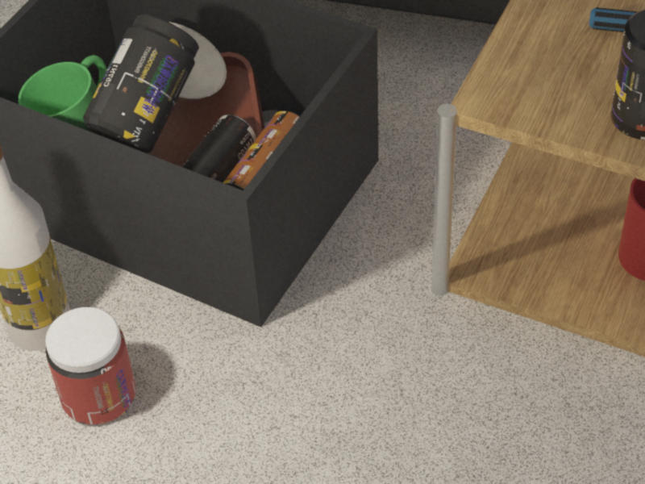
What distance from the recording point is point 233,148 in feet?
5.451

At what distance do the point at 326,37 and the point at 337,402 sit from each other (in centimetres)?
43.6

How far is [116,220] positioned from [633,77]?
62.1 centimetres

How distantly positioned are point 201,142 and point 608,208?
0.499 m

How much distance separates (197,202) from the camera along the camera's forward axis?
60.87 inches

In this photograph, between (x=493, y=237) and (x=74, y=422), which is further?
(x=493, y=237)

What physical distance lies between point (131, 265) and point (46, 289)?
14.9 centimetres

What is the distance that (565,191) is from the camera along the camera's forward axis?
1761mm

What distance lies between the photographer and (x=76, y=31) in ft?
5.971

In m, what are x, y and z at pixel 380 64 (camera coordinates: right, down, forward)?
(0.078, -0.242, 1.949)

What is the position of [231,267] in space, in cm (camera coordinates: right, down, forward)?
(-10.2, 2.8, 160.4)

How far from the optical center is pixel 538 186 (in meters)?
1.768

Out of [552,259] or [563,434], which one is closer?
[563,434]

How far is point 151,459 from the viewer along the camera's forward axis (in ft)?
5.098

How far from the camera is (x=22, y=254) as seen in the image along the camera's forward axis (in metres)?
1.529

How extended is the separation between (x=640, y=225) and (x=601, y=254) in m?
0.098

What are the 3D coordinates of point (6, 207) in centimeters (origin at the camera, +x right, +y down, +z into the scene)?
(-33.0, -3.6, 149.5)

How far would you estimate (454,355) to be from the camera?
5.344 ft

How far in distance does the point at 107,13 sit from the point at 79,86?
17.4cm

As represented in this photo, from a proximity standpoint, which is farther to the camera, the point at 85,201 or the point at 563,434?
the point at 85,201

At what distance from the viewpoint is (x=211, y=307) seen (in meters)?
1.686
